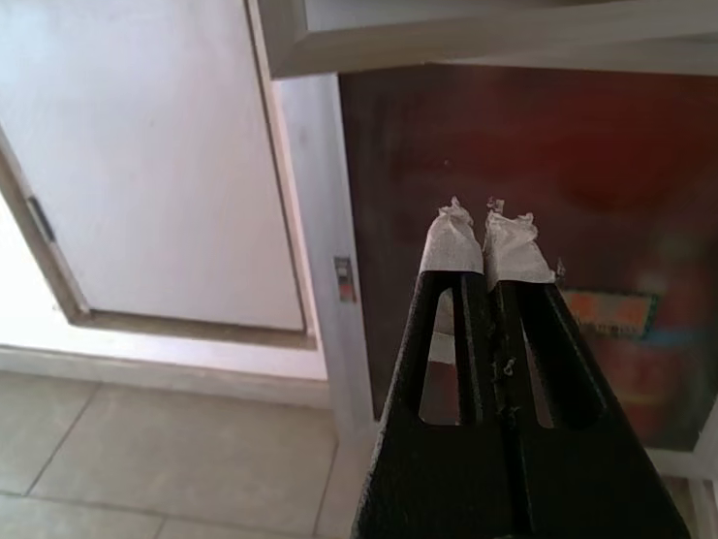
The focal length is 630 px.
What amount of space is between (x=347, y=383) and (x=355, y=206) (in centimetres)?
37.4

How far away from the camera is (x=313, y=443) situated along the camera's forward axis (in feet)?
4.63

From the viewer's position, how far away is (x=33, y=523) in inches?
52.04

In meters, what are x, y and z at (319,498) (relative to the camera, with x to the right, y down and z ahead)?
(-0.076, 0.467, 1.309)

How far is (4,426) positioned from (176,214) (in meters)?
0.70

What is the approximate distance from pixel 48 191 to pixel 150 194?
21.1cm

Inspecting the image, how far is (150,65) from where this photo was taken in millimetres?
1039

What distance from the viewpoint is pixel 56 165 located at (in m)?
1.22

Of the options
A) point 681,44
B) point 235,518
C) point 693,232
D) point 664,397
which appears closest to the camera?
point 681,44

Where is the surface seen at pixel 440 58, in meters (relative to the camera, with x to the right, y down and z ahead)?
(0.069, -0.175, 0.515)

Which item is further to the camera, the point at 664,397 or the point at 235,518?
the point at 235,518

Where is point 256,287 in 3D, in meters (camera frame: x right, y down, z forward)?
(-0.204, 0.036, 1.321)

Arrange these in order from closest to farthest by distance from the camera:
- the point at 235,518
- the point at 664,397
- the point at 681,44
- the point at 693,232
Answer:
the point at 681,44, the point at 693,232, the point at 664,397, the point at 235,518

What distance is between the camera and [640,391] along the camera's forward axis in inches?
37.74

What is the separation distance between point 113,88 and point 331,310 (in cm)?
52.1

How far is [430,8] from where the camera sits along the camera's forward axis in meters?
0.49

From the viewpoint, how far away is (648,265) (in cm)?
80.1

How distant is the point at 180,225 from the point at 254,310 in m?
0.24

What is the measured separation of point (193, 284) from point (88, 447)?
442 millimetres

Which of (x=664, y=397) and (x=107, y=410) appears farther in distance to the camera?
(x=107, y=410)

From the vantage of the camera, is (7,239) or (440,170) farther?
(7,239)

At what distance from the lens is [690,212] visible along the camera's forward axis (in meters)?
0.73

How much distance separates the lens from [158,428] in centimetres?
147.1
